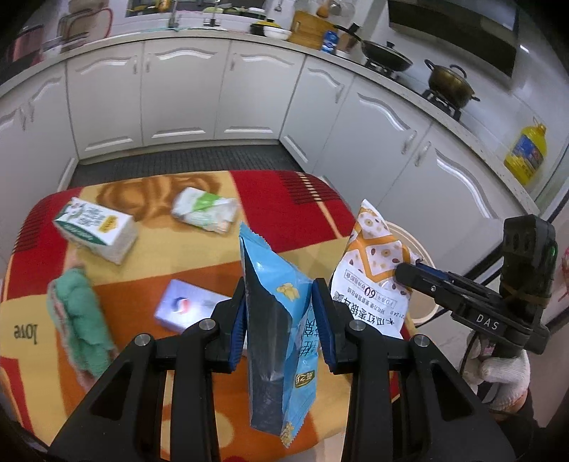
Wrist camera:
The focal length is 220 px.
> I want to know how far pixel <125, 268> is from the camera. Report lengths in cm. No need to be exact.
20 cm
> What depth would a depth sensor at the camera report for pixel <242, 74> (cm)? No need to be exact.
99 cm
> I'd like to know how much farther pixel <138, 249> is than pixel <230, 412> from where the camera is. Report lengths in cm. No need to be exact.
8 cm
> Range to pixel <203, 78> (cm)? No need to be exact.
91 cm
